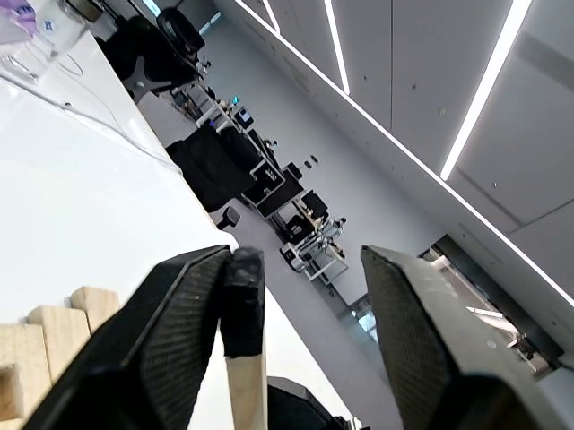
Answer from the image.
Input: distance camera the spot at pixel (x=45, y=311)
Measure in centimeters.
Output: Approximately 22.3 centimeters.
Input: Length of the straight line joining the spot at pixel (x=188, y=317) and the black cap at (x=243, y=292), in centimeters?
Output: Approximately 1.7 centimeters.
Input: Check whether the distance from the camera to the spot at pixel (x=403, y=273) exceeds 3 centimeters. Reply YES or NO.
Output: YES.
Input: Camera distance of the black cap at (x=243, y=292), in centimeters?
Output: Approximately 7.9 centimeters.
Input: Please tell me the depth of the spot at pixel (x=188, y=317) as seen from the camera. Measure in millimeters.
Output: Approximately 68 millimeters.
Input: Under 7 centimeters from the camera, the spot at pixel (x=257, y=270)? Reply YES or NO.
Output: NO.
